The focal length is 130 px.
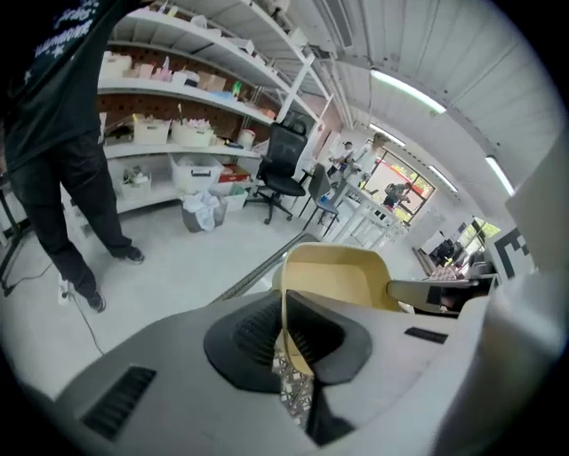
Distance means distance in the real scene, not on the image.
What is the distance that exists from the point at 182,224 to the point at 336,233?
207.0 cm

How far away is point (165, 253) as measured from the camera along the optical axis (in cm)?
77.8

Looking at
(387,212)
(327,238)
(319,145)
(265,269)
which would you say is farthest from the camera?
(319,145)

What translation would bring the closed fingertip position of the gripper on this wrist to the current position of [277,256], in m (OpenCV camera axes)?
(-0.020, 0.021, 0.213)

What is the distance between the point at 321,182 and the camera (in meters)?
1.387

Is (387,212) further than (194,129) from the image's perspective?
Yes

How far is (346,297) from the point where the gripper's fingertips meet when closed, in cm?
8.4

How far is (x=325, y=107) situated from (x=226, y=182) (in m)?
2.150

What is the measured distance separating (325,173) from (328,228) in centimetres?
74.9

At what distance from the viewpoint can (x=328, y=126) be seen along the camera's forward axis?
366.1 cm

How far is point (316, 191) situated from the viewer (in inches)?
58.66

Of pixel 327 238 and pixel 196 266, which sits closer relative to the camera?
pixel 196 266

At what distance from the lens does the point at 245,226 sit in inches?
53.24

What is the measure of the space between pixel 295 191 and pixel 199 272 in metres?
1.175

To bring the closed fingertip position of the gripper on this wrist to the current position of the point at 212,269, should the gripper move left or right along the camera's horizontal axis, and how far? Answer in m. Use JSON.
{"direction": "left", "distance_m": 0.516}

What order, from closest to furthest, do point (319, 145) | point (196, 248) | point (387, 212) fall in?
point (196, 248) < point (387, 212) < point (319, 145)

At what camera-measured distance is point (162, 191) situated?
2.968 feet

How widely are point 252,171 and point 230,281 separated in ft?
5.993

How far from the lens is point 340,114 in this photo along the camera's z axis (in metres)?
3.569

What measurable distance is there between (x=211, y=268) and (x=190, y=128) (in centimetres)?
104.4

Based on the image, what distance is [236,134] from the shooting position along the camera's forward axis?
5.605 ft

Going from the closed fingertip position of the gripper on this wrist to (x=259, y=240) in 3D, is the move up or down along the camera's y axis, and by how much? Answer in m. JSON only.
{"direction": "down", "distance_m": 0.087}

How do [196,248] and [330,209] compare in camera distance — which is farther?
[330,209]

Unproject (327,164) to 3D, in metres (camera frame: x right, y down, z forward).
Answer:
(1.610, -2.239, 4.438)

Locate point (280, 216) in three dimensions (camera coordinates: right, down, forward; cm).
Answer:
(-3.1, -12.8, 176.6)

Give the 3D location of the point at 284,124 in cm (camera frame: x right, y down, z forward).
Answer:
(2.6, -124.9, 140.4)

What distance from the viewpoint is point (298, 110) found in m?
1.910
